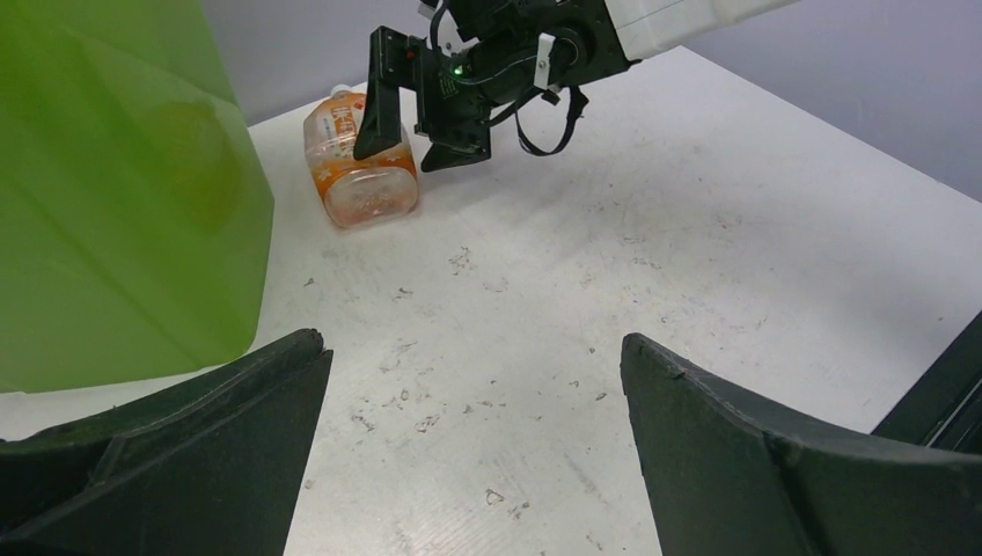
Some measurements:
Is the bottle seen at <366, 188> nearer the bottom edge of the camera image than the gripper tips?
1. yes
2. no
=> 2.
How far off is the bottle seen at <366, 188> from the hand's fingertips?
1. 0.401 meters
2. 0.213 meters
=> 1.
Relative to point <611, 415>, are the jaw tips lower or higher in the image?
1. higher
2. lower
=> 1.
